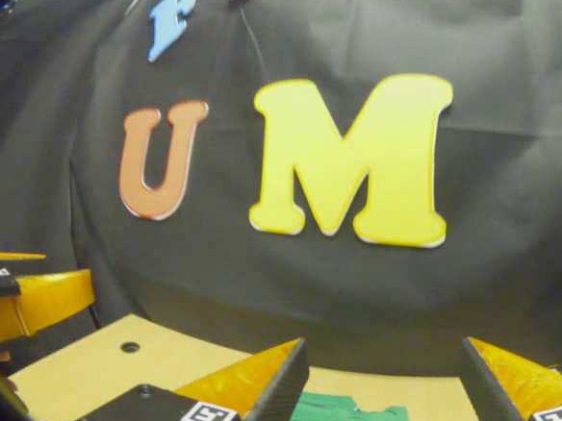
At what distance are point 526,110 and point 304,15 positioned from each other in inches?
19.39

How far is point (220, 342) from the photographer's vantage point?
65.1 centimetres

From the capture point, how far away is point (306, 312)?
528mm

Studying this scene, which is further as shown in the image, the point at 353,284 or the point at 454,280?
the point at 353,284

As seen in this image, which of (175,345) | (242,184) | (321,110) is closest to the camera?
(321,110)

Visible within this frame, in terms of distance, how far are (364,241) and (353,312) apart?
0.14 metres

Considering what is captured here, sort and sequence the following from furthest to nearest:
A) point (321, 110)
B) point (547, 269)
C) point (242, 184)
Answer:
point (242, 184), point (321, 110), point (547, 269)

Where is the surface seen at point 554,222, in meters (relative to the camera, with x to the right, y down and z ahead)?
(0.402, 0.022, 0.325)

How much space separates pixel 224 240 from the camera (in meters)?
0.59

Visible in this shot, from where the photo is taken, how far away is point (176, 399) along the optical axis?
78 millimetres

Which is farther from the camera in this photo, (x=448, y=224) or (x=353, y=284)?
(x=353, y=284)

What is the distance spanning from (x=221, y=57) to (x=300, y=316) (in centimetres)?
64.5

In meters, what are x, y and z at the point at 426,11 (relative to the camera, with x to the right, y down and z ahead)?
(0.239, -0.450, 0.432)

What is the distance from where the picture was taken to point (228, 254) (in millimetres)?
587

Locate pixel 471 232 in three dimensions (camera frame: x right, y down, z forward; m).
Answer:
(0.280, 0.038, 0.394)

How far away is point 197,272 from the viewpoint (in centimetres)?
62.2

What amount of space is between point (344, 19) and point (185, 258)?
63.5 centimetres

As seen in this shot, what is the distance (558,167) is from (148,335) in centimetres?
97.0

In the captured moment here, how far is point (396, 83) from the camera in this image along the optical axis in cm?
44.2

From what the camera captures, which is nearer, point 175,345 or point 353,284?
point 353,284

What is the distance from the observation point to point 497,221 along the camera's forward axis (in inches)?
14.69

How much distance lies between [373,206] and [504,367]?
15.37 inches

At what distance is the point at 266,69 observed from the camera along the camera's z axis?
22.11 inches
